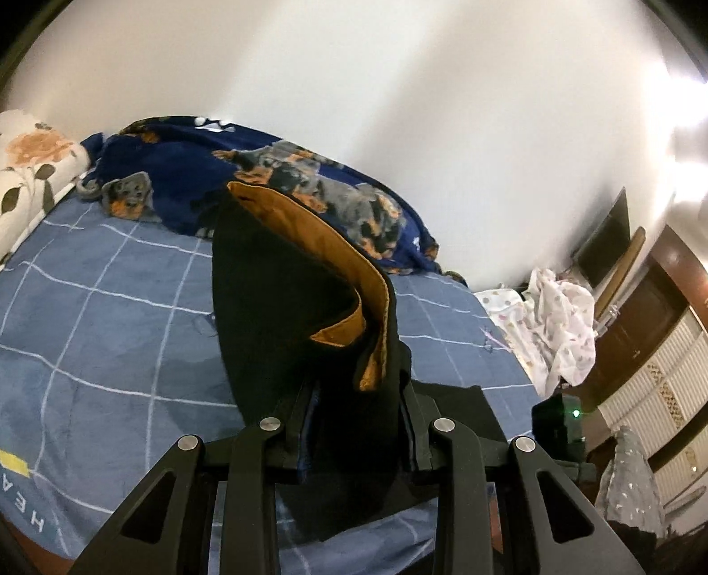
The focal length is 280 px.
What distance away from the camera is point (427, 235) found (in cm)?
78.7

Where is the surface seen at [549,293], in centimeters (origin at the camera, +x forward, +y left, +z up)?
(104.1, -90.3, -1.8)

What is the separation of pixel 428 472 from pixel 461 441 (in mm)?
13

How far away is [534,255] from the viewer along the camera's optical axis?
110.5 cm

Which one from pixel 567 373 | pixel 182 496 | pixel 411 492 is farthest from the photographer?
pixel 567 373

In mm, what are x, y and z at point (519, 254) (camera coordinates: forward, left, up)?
(1056, -728, 154)

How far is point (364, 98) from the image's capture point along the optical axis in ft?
1.657

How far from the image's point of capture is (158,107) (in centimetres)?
36.4

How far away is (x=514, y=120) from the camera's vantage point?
611 millimetres

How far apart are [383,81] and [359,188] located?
26.4cm

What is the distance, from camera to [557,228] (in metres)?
1.020

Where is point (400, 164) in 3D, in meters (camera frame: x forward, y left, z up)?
(0.644, -0.118, 0.314)

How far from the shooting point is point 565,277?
4.031 feet

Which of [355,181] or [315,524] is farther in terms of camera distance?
[355,181]

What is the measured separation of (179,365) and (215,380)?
0.144 feet

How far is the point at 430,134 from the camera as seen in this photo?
60.4 cm

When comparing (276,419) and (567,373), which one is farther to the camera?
(567,373)

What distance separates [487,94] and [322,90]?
0.444 metres

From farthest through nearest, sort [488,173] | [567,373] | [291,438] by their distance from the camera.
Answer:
[567,373] → [488,173] → [291,438]

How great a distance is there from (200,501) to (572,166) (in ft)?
4.334

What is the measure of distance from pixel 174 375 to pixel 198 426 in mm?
61

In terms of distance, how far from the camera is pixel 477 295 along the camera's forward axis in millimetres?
1086
